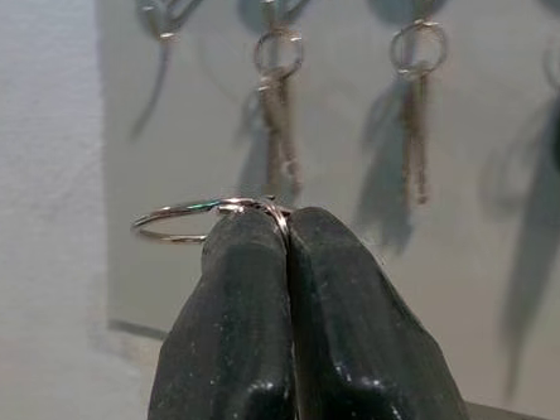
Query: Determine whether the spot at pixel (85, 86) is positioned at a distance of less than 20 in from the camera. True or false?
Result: True
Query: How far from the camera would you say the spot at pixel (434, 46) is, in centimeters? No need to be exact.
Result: 21 cm
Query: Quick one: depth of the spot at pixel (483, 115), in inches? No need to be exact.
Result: 8 in
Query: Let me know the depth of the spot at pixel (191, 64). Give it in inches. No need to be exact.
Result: 10 in
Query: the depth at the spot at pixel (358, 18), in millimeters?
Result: 219 mm
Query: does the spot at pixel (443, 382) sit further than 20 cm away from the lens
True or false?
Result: False
